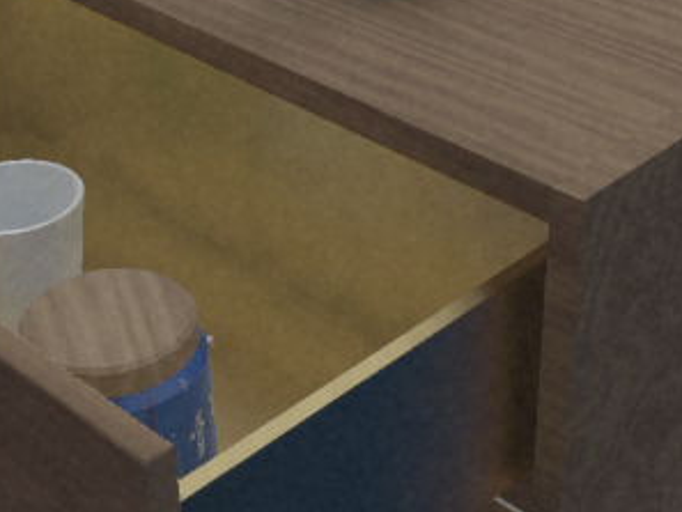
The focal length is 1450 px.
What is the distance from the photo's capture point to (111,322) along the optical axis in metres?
0.589

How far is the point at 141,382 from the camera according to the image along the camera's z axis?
0.572m

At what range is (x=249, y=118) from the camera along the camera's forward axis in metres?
0.749

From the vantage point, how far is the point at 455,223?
0.666 metres

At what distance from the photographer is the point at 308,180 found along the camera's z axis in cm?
73.4

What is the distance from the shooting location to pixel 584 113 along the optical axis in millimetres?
611

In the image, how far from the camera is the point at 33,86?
0.899m

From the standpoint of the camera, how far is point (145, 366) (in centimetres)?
56.9

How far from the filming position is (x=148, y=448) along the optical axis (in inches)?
18.46

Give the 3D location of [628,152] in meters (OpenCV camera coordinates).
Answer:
(0.116, -0.042, 0.582)
